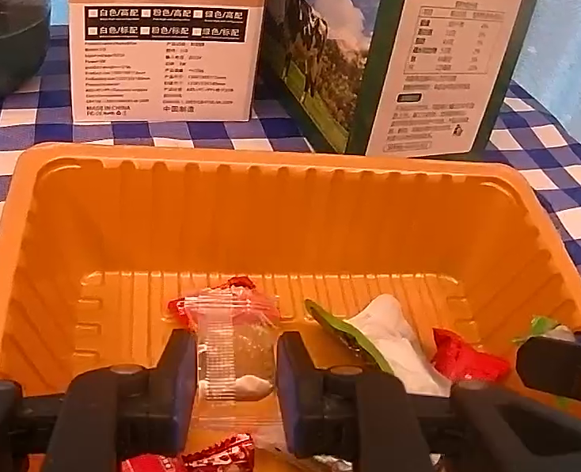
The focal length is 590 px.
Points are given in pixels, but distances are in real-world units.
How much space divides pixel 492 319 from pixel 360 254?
8.4 centimetres

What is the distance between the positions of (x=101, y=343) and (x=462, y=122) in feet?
0.931

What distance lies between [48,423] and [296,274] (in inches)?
9.53

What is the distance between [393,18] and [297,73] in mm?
117

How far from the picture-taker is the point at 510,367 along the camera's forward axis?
0.287 m

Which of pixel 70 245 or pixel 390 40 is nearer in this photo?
pixel 70 245

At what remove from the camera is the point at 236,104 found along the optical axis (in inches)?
16.82

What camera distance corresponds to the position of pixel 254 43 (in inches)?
15.58

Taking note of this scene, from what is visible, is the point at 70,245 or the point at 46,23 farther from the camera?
the point at 46,23

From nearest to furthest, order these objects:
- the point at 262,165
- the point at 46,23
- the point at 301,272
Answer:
the point at 262,165, the point at 301,272, the point at 46,23

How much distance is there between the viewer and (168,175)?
278mm

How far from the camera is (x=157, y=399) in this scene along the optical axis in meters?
0.096

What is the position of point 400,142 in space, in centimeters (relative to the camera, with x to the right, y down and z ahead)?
(7.5, -6.3, 39.5)

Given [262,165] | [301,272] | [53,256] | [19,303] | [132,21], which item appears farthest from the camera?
[132,21]

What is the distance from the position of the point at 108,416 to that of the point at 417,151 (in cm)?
35.6

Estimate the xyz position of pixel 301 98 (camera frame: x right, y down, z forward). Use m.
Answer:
(0.008, -0.101, 0.425)

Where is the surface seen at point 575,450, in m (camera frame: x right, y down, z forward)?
(0.043, 0.032, 0.076)

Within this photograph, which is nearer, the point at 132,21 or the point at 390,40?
the point at 390,40

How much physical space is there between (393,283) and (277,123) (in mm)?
170

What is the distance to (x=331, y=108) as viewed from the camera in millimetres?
387

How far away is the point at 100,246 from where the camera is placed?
0.293m

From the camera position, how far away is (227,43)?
390mm

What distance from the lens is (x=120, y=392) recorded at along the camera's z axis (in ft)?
0.307
